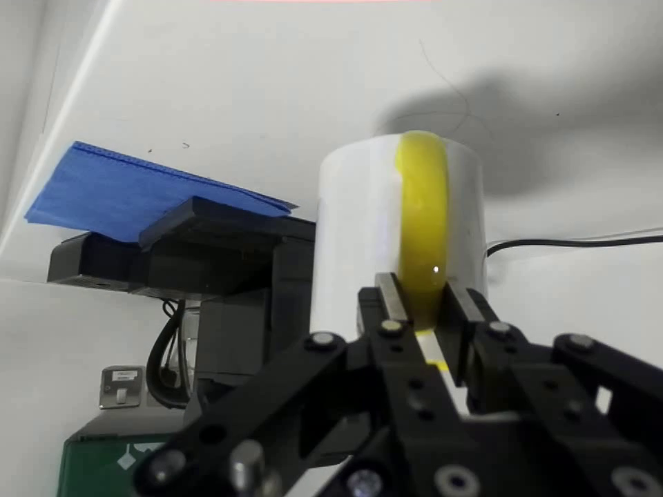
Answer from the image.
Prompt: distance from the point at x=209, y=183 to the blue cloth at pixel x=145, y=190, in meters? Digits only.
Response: 0.067

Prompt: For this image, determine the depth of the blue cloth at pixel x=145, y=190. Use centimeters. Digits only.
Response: 42.7

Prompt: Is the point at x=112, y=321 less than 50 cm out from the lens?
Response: No.

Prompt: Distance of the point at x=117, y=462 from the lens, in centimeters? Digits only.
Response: 92.8

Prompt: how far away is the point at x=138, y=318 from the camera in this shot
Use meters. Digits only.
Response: 1.089

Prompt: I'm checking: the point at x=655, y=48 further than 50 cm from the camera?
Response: No.

